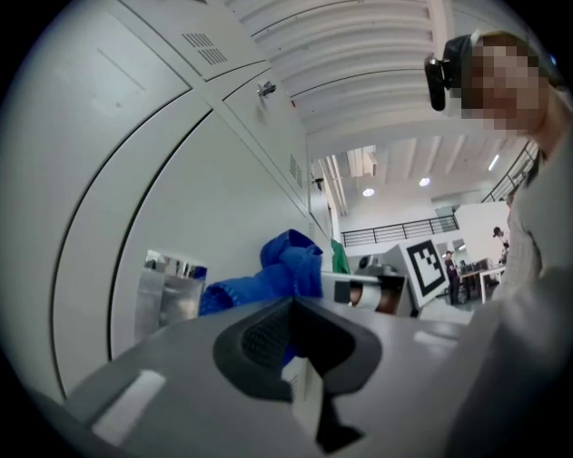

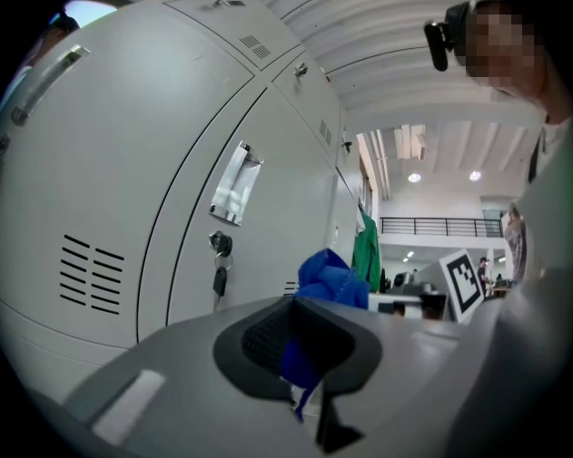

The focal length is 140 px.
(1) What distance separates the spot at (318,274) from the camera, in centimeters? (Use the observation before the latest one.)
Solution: approximately 10.4 centimeters
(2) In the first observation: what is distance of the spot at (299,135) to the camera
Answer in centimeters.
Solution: approximately 40.6 centimeters
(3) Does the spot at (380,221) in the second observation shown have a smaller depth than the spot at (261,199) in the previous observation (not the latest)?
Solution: no
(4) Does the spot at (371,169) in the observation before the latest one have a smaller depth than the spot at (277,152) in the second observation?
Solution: no
